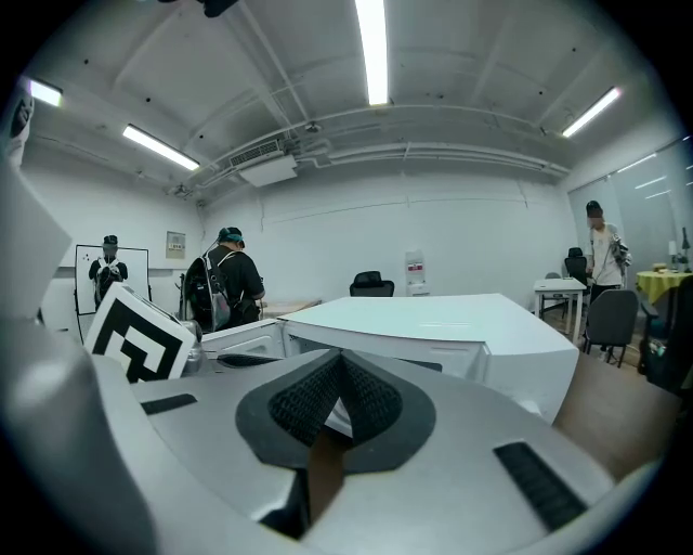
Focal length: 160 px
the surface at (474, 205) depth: 2.11 m
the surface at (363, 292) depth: 1.70 m
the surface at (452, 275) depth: 2.19 m
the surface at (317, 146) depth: 2.00 m
